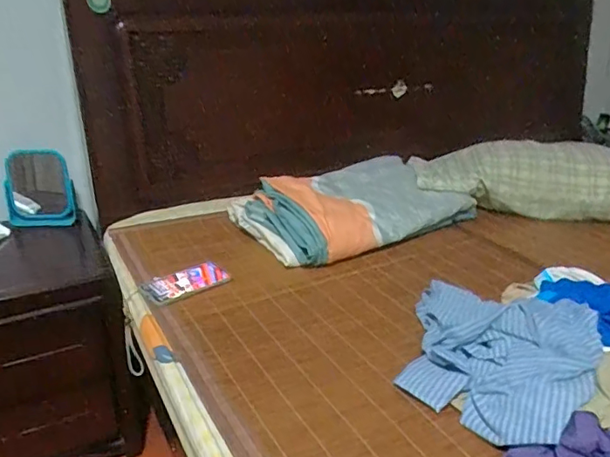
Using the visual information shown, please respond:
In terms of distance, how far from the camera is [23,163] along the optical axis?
1.551m

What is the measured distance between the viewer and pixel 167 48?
758 mm

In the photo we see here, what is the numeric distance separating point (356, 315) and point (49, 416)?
66.4 cm

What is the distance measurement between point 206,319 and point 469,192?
744 mm

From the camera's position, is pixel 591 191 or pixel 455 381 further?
pixel 591 191

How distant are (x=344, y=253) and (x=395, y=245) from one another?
0.127 metres

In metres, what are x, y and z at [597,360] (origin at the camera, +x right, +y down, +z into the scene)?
(0.375, 0.170, 0.704)

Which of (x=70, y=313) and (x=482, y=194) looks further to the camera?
(x=482, y=194)

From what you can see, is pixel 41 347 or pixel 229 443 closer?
pixel 229 443

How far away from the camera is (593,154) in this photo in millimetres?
1334

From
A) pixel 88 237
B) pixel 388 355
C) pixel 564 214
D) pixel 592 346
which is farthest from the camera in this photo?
pixel 564 214

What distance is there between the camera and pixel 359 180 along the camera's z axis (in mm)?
1315

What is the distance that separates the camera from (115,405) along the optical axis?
112.8 cm

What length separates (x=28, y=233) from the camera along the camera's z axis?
1166mm

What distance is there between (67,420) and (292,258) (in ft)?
1.894

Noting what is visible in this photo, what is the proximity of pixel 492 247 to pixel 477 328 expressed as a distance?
0.437 meters

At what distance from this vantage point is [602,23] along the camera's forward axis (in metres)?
1.974

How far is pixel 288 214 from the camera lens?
3.707ft

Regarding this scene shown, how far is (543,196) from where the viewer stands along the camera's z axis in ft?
4.278

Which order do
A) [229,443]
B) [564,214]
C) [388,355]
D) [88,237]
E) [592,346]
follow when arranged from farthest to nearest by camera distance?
[564,214], [88,237], [388,355], [592,346], [229,443]

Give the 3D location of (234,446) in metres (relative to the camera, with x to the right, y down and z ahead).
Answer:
(-0.085, 0.261, 0.639)

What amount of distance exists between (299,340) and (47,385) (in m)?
0.543

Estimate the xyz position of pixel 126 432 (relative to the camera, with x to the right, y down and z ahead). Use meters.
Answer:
(-0.390, 0.446, 1.163)
